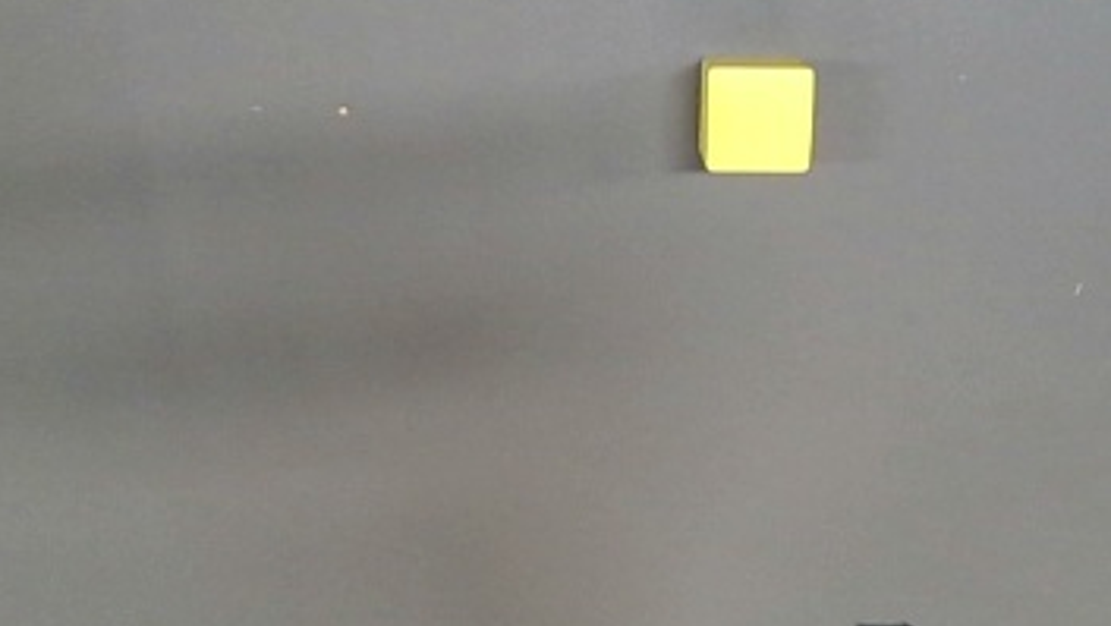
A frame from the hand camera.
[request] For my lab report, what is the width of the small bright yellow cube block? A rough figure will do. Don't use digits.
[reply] Two inches
